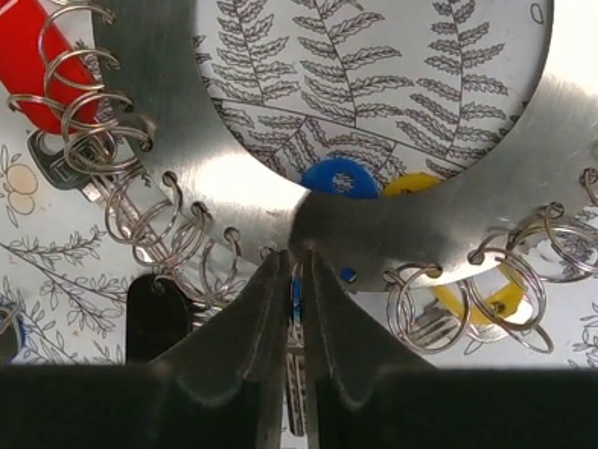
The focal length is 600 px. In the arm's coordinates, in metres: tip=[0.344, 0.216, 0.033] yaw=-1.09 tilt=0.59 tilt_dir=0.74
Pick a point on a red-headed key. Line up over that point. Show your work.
Red-headed key: pixel (3, 26)
Where the gripper would land: (305, 241)
Offset right in the image ~ -0.083 m
Offset up in the image ~ 0.057 m
Image right, in the arm's axes = (cos(yaw), sin(yaw)) = (cos(-1.09), sin(-1.09)) = (0.462, -0.887)
Image up, in the arm's axes = (-sin(yaw), cos(yaw)) = (0.887, 0.462)
Move = offset right * image right + offset up * image up = -0.083 * (0.462, -0.887) + 0.057 * (0.887, 0.462) = (0.012, 0.100) m
Target = tip + move = (0.344, 0.216) + (0.012, 0.100) = (0.356, 0.316) m
Length of the move = sqrt(0.012**2 + 0.100**2) = 0.101 m
Lined up before the move (within 0.02 m)? 0.101 >= 0.02, so no
